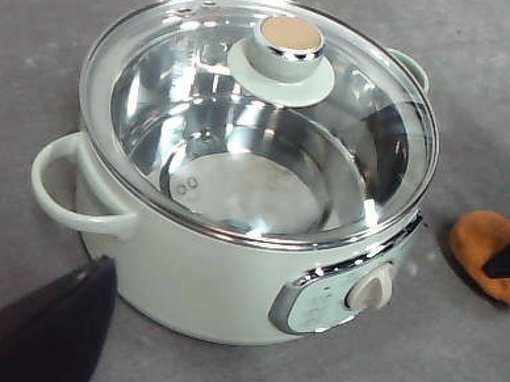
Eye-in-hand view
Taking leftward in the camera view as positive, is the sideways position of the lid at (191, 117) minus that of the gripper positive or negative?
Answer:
Positive.
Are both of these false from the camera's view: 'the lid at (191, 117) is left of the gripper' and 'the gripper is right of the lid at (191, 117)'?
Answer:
No.
